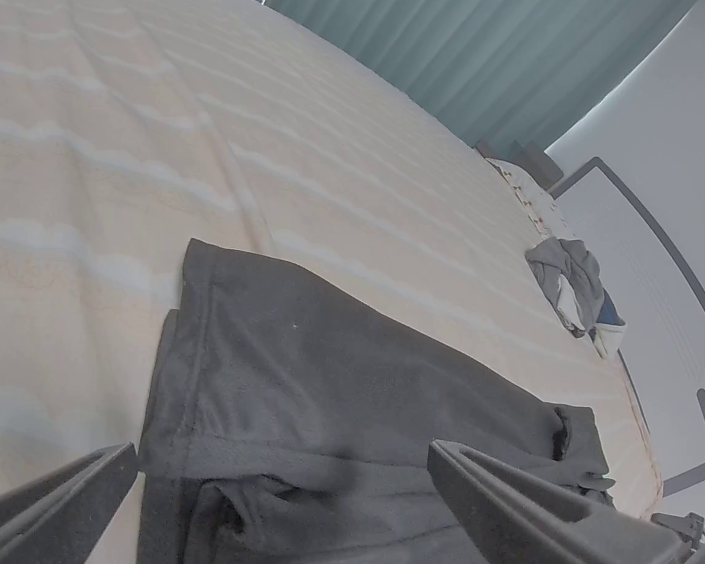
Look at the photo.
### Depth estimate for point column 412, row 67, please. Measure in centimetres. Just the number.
138.4

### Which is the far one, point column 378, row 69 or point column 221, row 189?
point column 378, row 69

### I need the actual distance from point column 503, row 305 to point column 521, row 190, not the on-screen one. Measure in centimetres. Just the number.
116.8

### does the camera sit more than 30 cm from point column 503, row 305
yes

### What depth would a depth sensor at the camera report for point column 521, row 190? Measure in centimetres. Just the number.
136.4

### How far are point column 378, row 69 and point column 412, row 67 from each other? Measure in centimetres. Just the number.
16.5

